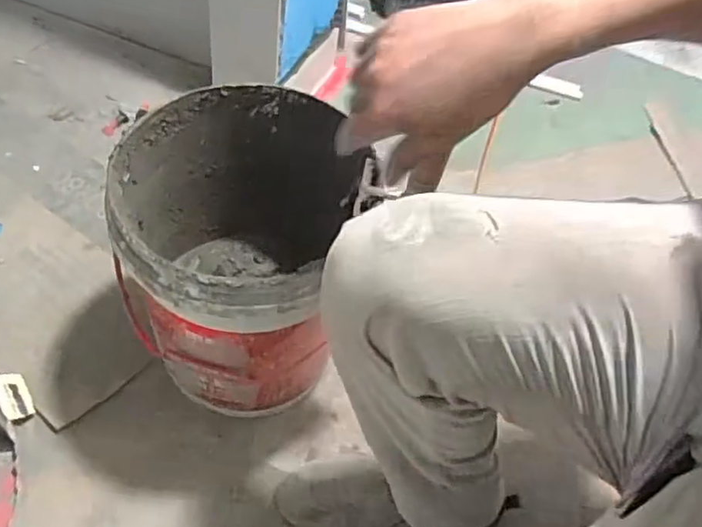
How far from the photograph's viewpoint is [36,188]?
41.84 inches

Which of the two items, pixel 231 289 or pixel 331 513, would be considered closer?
pixel 231 289

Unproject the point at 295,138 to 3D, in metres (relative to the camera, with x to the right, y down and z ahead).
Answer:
(-0.081, -0.169, 0.796)

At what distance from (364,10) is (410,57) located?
126.7 centimetres

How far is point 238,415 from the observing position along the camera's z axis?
86.0cm

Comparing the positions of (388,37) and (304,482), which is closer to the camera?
(388,37)

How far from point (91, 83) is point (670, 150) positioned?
1250 mm

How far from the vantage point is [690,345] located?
47.9 centimetres

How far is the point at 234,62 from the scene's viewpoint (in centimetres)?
131.9

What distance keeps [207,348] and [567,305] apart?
1.340 ft

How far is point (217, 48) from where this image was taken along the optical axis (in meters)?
1.302

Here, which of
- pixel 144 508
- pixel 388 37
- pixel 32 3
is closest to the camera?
pixel 388 37

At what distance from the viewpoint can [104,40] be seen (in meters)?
1.378

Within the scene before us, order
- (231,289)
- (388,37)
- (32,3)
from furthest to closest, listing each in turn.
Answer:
(32,3)
(231,289)
(388,37)

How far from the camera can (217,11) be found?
1226 millimetres

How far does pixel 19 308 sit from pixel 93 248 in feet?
0.533

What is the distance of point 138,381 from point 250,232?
0.934 ft

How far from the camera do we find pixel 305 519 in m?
0.780

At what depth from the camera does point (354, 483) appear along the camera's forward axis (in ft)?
2.607

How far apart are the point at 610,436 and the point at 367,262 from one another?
23.5 centimetres

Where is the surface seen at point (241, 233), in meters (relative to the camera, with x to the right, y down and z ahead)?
(-0.182, -0.050, 0.945)

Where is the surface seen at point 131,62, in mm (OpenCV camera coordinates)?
(-534, -486, 1356)
